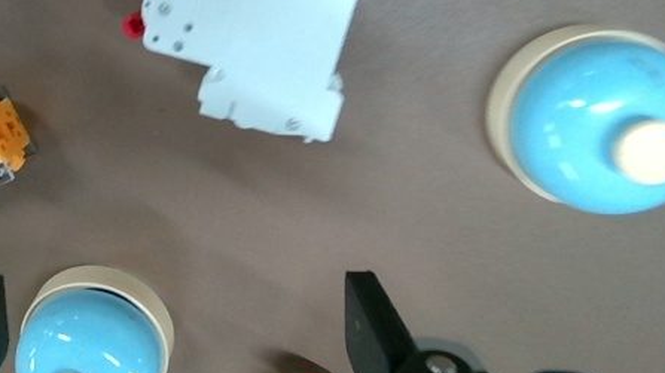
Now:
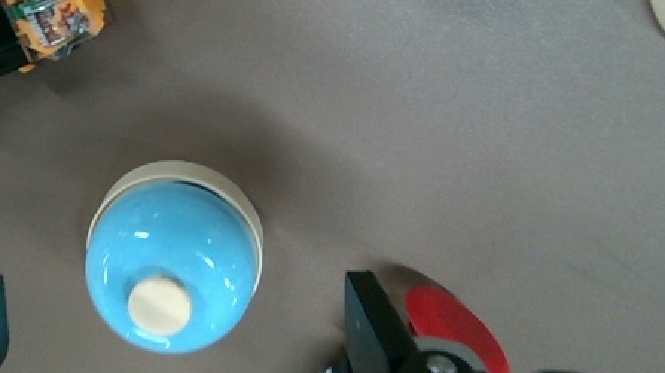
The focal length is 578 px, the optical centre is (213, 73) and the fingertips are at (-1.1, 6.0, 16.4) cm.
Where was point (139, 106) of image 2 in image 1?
[63, 219]
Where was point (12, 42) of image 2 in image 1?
out of view
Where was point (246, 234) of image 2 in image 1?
[152, 331]
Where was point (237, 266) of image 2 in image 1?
[143, 360]
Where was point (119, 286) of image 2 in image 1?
out of view
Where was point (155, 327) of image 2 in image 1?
out of view
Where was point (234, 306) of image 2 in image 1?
out of view
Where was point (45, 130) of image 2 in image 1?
out of view
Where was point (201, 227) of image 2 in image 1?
[109, 330]
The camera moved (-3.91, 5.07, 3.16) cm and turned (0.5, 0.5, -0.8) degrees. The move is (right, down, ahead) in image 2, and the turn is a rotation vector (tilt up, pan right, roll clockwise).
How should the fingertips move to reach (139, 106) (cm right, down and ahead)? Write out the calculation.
Match in image 1: (63, 219)
Lens distortion: small
Corrected for the turn = (63, 219) rotated by (-0.5, -0.5, 0.8) degrees = (55, 223)
Disparity in y = 223 - 106 = 117 px
Pixels from centre = 223 - 73 = 150 px
Depth = (focal length * move down - pixels from centre * move ahead) / disparity = (578 * 5.07 - 150 * 3.16) / 117 = (2930.46 - 474) / 117 = 2456.46 / 117 = 21.0 cm
Right of the camera = (x - centre x) * depth / focal length = (139 - 213) * 21.0 / 578 = -2.7 cm
Down from the camera = (y - centre y) * depth / focal length = (106 - 73) * 21.0 / 578 = 1.2 cm
From the fingertips = (right, down, depth) - fingertips = (-2.7, 1.2, 21.0) - (-1.1, 6.0, 16.4) = (-1.6, -4.8, 4.6) cm
If I closed now, would that point be between the fingertips? no
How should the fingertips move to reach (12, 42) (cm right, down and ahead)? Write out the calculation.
Match in image 1: out of view, so can't triangulate
Depth by eye: about 17.5 cm
Right of the camera = (x - centre x) * depth / focal length = (12 - 213) * 17.5 / 578 = -6.1 cm
Down from the camera = (y - centre y) * depth / focal length = (42 - 73) * 17.5 / 578 = -0.9 cm
From the fingertips = (right, down, depth) - fingertips = (-6.1, -0.9, 17.5) - (-1.1, 6.0, 16.4) = (-5.0, -6.9, 1.1) cm
If I closed now, would that point be between the fingertips? no
